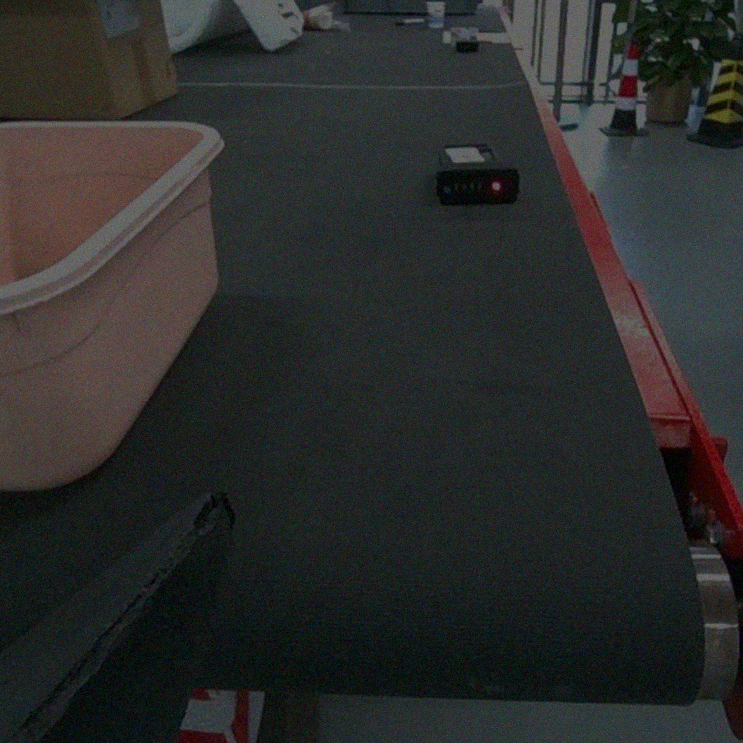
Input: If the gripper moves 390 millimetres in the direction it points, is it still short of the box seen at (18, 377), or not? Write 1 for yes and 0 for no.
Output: 0
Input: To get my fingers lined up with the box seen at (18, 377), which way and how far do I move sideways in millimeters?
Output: Estimate: 222 millimetres to the left.
